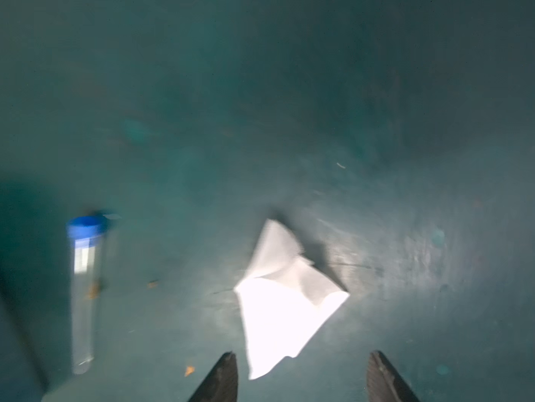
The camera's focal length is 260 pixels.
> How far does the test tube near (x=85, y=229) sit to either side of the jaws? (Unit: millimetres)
left by 163
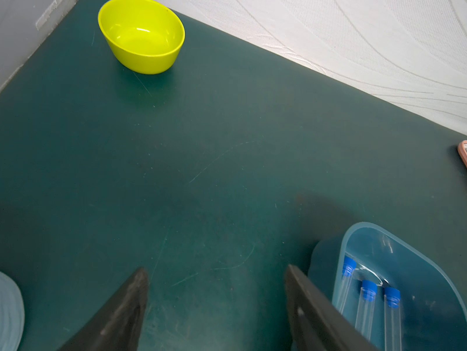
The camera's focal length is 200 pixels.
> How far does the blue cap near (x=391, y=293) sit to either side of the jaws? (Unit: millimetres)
right by 232
